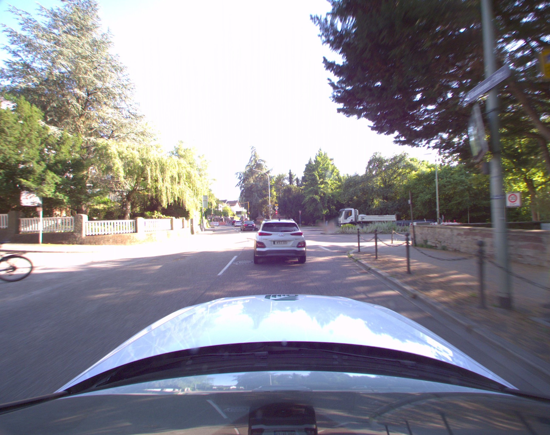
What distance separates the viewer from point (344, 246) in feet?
38.3

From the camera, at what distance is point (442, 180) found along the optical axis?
83.4 feet

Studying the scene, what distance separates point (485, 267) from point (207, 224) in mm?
48898

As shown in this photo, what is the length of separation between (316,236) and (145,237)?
1282 centimetres

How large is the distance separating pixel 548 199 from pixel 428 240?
8403 millimetres

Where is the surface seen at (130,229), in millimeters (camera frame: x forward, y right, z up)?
(13481, -9724, -863)

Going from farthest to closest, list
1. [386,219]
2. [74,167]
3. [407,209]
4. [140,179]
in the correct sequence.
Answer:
[407,209], [386,219], [140,179], [74,167]

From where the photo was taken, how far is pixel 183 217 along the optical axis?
20292mm

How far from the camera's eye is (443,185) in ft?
84.2

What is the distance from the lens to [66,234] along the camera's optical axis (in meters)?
11.5

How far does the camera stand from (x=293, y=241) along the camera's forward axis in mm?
6489

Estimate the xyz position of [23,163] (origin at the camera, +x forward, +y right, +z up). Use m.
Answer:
(11.61, -14.43, 2.95)

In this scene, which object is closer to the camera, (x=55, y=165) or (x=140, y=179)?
(x=55, y=165)

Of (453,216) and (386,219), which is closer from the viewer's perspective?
(386,219)

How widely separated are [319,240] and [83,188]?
15.3 metres

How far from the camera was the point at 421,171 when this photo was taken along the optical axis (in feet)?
94.3

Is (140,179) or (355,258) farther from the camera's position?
(140,179)

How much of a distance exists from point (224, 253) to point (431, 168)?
98.2ft

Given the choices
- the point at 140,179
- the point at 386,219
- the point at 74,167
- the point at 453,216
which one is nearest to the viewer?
the point at 74,167

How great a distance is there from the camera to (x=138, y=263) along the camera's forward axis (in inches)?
285

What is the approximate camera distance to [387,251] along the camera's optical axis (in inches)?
349

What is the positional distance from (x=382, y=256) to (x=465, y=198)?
83.5 ft

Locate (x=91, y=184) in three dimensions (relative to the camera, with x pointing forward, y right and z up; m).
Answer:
(12.86, -11.68, 1.97)
